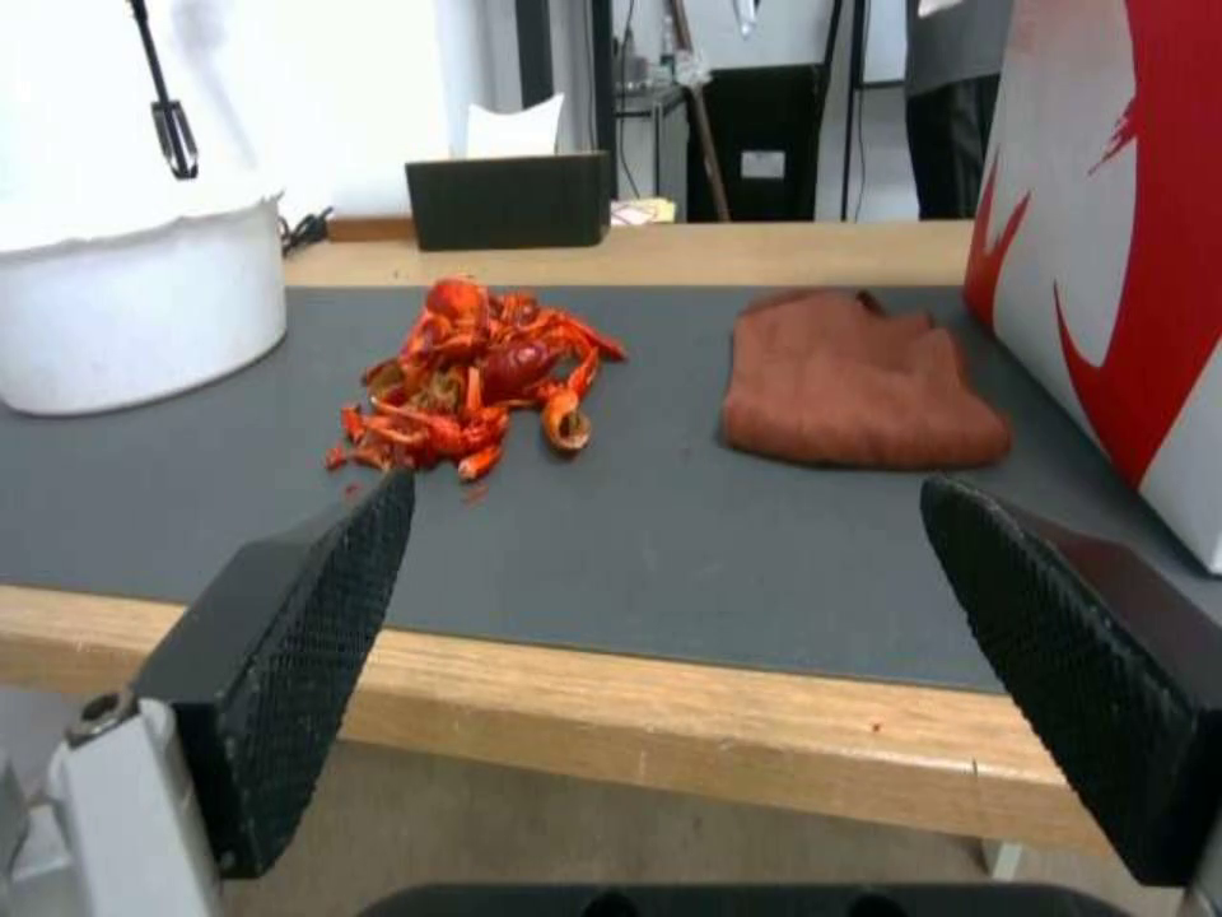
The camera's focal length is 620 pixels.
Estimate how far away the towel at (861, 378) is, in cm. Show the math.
True size ≈ 14.4 cm
Edges: (732, 370), (970, 386)
Size in pixels = √((970 - 732)² + (386 - 370)²) = 239 px
Depth = focal length × true size / size in pixels = 620 × 14.4 / 239 = 37.4 cm
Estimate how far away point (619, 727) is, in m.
0.244
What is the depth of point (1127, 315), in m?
0.298
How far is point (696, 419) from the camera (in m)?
0.431
